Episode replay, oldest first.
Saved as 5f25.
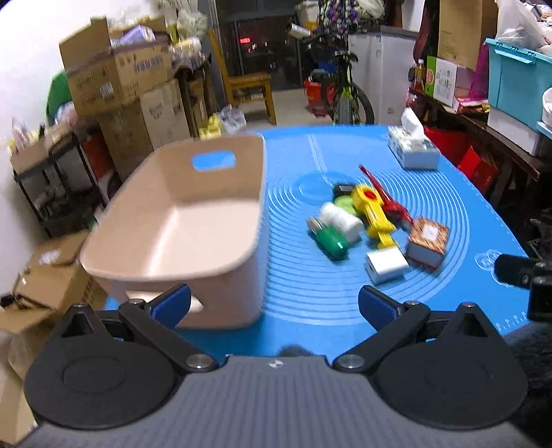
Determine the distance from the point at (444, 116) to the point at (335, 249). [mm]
It comes to 1275 mm.
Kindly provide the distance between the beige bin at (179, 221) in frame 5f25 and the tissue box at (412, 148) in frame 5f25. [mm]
It's about 485 mm.
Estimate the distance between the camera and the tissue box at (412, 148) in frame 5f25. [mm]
472 mm.
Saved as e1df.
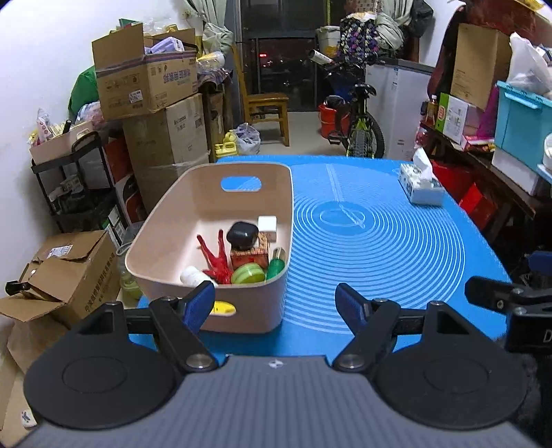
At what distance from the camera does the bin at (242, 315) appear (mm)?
The depth is 277 mm.
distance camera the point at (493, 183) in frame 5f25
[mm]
Maybe 736 mm.
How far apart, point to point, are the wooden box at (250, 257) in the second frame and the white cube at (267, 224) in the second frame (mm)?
Estimated: 96 mm.
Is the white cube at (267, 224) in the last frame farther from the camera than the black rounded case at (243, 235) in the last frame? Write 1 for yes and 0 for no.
1
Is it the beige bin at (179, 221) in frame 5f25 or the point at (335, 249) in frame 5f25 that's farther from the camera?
It's the beige bin at (179, 221) in frame 5f25.
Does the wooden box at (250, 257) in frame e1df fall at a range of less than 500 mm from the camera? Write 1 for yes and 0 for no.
1
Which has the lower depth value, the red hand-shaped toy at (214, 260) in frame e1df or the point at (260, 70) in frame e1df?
The red hand-shaped toy at (214, 260) in frame e1df is nearer.
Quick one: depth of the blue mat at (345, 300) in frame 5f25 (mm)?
I'd estimate 289 mm.
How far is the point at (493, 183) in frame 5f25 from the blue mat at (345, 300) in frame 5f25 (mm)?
roughly 933 mm
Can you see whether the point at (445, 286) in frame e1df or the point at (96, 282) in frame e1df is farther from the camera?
The point at (96, 282) in frame e1df is further.
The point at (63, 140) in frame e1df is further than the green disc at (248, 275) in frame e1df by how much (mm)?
Looks like 323 mm.
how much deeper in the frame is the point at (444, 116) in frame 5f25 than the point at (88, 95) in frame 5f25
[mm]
About 402 mm further away.
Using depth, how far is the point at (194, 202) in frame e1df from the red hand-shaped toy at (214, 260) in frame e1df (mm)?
Just about 142 mm.
